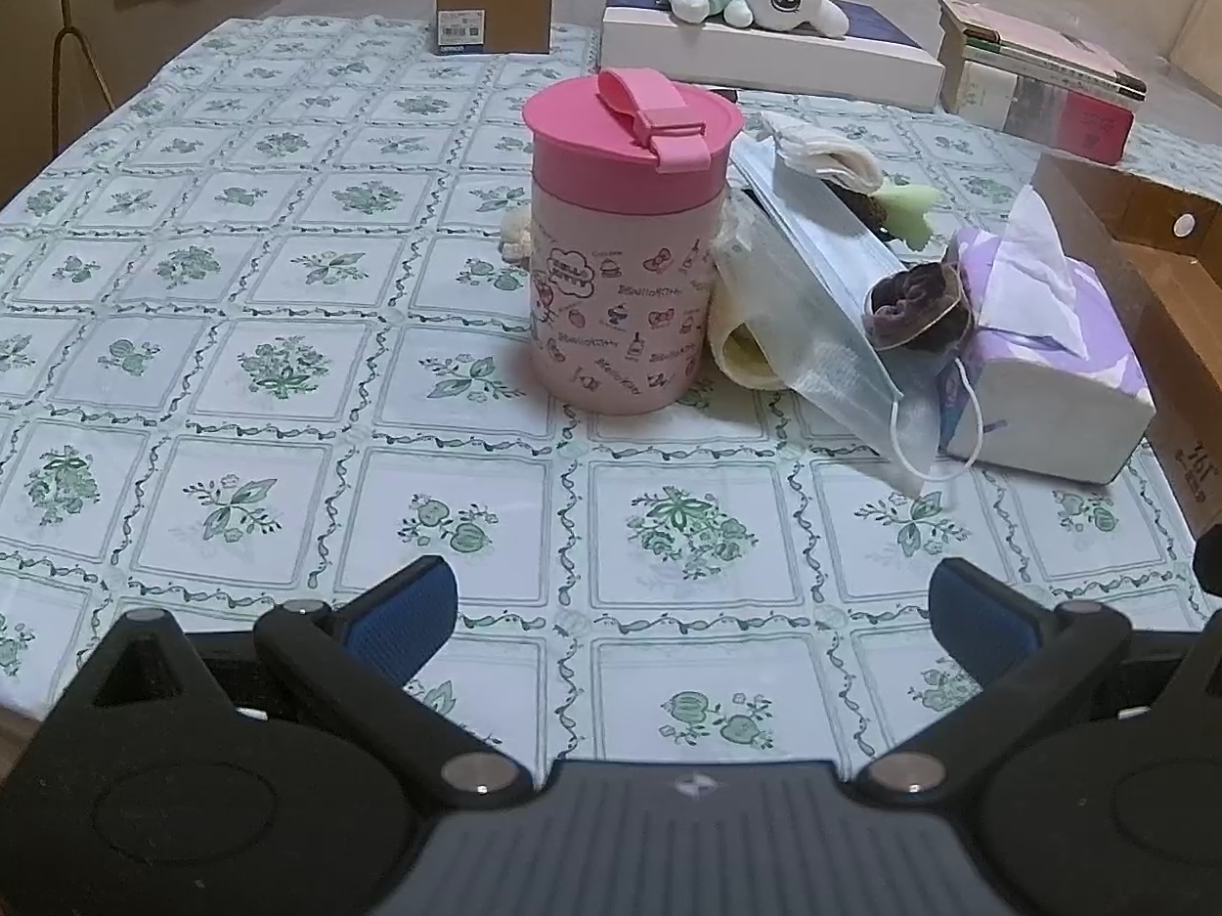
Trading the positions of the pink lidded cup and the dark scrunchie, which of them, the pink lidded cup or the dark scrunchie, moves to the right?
the pink lidded cup
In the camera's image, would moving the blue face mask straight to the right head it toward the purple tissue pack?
yes
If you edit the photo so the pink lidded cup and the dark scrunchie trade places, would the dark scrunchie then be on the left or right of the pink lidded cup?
left
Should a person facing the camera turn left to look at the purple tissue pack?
yes
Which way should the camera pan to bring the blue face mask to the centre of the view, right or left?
right
